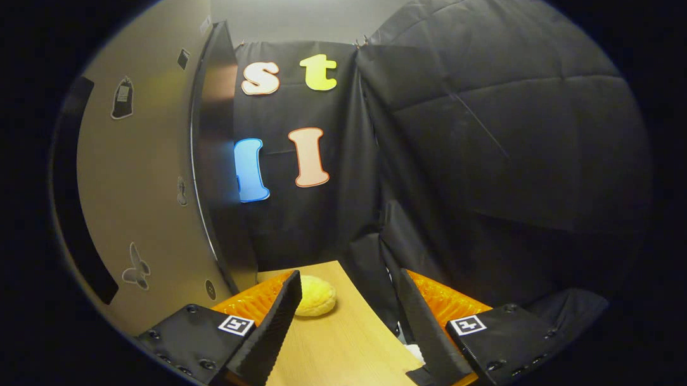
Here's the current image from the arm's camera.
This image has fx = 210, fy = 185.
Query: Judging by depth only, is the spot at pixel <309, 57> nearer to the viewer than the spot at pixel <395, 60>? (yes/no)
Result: No
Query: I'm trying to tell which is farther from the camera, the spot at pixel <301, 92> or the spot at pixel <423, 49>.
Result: The spot at pixel <301, 92>
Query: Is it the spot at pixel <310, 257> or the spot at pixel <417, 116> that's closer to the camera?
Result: The spot at pixel <417, 116>
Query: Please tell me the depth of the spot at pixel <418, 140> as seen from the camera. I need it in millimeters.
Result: About 808 millimeters
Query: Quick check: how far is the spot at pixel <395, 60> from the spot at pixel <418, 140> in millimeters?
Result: About 493 millimeters
